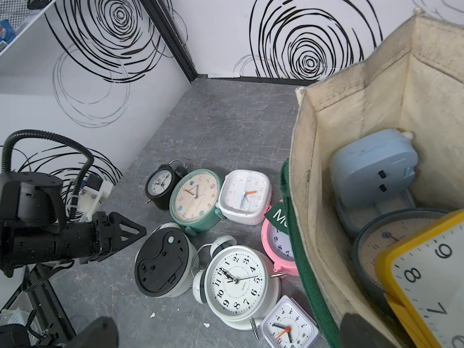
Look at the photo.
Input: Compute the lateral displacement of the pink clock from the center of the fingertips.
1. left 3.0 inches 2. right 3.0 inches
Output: 2
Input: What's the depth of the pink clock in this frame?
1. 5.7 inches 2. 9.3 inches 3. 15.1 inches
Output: 3
